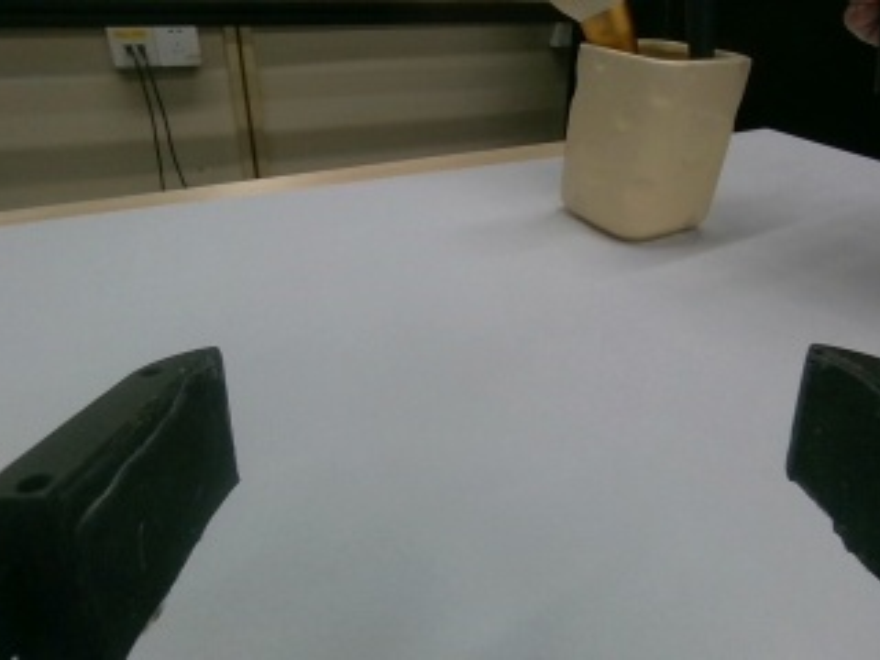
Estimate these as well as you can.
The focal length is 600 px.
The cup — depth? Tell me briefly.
About 34.0 cm.
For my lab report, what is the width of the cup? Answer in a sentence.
I'd say 9.6 cm.
